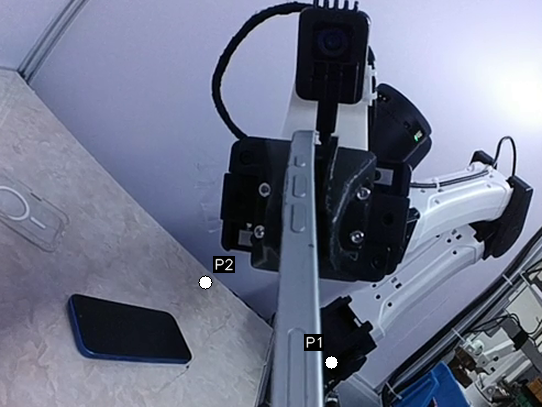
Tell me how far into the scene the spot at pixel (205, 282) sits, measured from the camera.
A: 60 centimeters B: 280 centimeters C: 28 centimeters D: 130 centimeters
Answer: A
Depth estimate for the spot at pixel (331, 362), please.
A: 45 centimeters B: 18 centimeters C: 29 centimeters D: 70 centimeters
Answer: A
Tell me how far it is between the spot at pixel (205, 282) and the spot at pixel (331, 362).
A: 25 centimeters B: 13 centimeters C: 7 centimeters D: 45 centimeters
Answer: A
